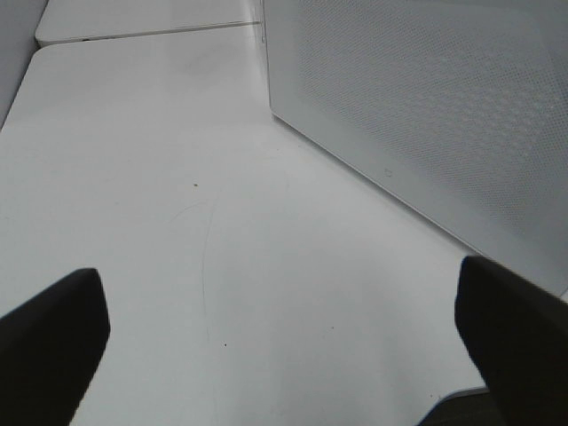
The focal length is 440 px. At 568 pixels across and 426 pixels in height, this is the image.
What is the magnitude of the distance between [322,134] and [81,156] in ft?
0.924

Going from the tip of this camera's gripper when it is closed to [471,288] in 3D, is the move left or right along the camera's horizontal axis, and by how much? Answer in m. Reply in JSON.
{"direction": "right", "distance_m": 0.049}

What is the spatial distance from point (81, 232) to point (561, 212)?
0.416 metres

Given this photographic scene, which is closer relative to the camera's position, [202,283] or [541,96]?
[541,96]

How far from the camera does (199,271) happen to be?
0.404 metres

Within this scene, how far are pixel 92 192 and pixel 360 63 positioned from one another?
311 millimetres

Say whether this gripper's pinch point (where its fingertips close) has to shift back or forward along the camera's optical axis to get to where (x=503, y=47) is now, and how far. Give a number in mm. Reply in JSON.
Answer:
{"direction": "forward", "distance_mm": 144}

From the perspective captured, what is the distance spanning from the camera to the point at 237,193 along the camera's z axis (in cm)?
46.2

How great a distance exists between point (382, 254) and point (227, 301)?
0.147m

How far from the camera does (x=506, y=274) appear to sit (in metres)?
0.106

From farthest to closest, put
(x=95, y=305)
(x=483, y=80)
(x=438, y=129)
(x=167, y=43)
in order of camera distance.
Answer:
1. (x=167, y=43)
2. (x=438, y=129)
3. (x=483, y=80)
4. (x=95, y=305)

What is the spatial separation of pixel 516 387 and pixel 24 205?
1.630ft

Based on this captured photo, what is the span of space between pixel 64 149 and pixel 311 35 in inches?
12.76

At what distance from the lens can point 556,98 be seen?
10.07 inches

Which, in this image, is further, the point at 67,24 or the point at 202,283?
the point at 67,24

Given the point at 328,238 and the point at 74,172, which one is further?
the point at 74,172

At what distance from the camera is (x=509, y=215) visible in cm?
33.2

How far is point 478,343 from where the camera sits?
0.366 feet

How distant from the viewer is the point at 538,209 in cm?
30.8

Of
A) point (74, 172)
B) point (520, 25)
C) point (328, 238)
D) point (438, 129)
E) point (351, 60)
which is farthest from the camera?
point (74, 172)

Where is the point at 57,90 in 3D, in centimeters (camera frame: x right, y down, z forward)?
(-30.7, -14.1, 60.2)

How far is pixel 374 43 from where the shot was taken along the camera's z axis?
34.5 cm

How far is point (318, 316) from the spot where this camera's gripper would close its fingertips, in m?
0.260

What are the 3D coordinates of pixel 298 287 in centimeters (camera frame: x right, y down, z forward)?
(1.4, 8.3, 38.7)

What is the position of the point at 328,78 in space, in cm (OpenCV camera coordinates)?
(4.4, -10.8, 41.4)

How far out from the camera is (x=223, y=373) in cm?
34.3

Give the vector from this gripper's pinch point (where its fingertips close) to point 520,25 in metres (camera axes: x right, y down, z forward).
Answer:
(0.135, -0.127, 0.129)
